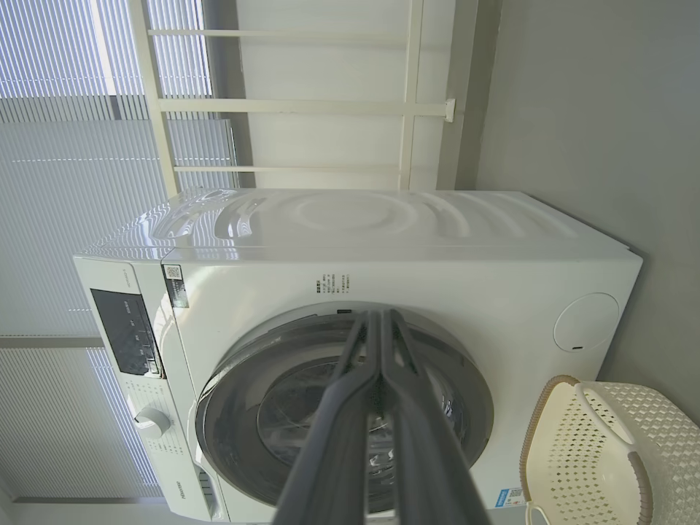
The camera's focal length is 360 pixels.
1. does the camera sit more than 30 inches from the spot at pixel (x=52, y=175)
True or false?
true
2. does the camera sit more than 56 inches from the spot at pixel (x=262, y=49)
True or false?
false
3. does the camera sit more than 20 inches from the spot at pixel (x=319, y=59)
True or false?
true
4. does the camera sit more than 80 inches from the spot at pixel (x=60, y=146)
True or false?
false
